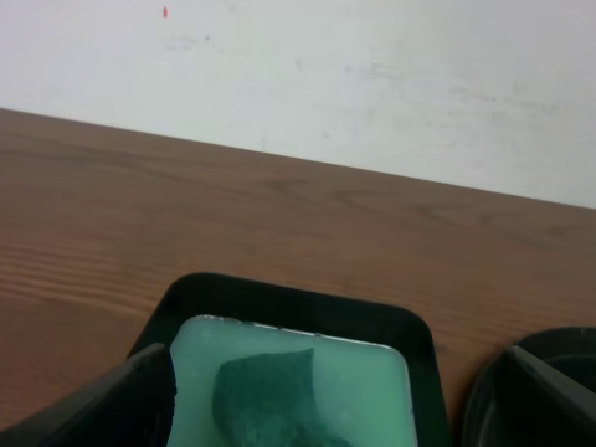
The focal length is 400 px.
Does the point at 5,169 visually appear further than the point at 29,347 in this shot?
Yes

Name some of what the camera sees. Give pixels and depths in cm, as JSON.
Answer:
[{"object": "black tray", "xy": [581, 342], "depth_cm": 33.1}, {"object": "teal rectangular tray", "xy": [296, 298], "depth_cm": 30.4}, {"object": "white wall", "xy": [433, 86], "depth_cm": 55.0}, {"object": "sponge", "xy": [266, 397], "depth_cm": 23.3}, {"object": "worktop", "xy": [122, 198], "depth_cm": 46.1}]

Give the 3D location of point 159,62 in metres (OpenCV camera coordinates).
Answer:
(-0.188, -0.220, 0.569)

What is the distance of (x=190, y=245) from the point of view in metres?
0.404

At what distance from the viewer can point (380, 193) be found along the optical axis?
558 millimetres

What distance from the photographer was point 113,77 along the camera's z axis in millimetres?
585

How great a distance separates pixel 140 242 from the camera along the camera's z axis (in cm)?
39.6

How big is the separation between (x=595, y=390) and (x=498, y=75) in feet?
1.360

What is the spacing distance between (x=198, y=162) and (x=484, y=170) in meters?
0.427

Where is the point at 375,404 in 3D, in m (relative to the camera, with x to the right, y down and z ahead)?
(0.052, 0.122, 0.267)

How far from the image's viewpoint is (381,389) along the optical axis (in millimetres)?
277

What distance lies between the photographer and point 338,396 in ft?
0.881

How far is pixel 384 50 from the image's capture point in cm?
53.2

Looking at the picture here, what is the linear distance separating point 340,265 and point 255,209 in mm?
130

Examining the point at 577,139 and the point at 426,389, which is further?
the point at 577,139

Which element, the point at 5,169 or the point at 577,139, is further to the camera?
the point at 577,139

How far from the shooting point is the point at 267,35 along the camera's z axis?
0.538 m

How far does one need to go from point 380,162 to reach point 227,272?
1.095ft
